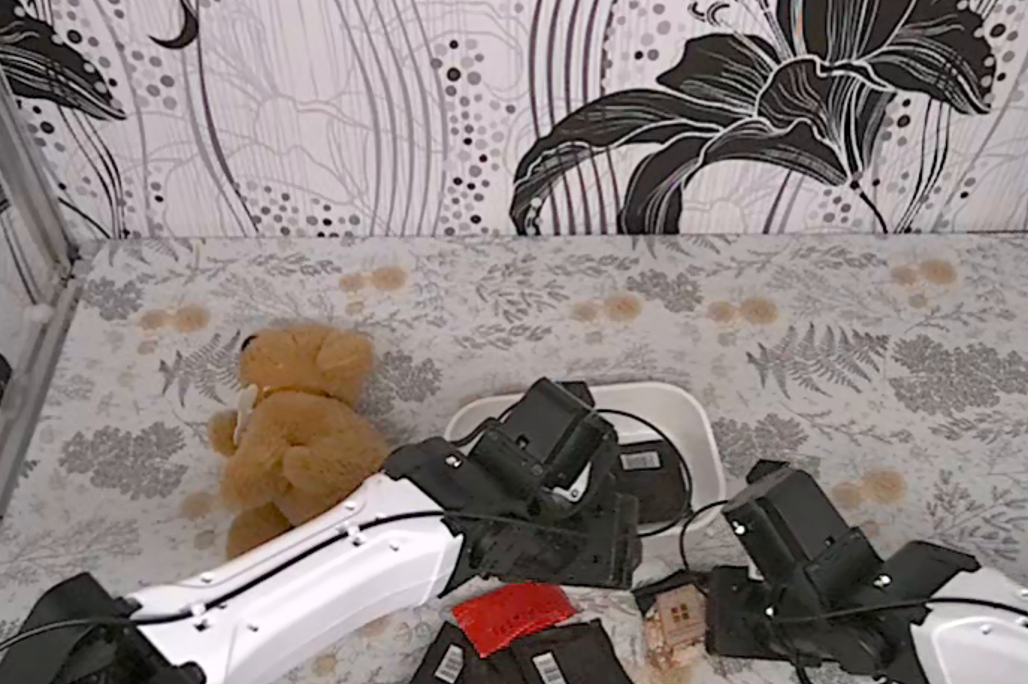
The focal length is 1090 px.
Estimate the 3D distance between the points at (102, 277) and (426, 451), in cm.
72.2
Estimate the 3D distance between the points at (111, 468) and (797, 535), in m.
0.68
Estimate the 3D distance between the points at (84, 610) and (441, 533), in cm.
18.5
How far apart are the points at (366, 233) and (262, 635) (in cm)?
80.3
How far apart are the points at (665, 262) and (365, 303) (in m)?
0.34
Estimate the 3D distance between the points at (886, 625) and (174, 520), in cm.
66.7
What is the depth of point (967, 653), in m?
0.59
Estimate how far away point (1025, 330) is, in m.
1.16
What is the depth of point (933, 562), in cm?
64.7
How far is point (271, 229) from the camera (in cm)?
125.6
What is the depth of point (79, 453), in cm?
106.9
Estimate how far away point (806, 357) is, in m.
1.14
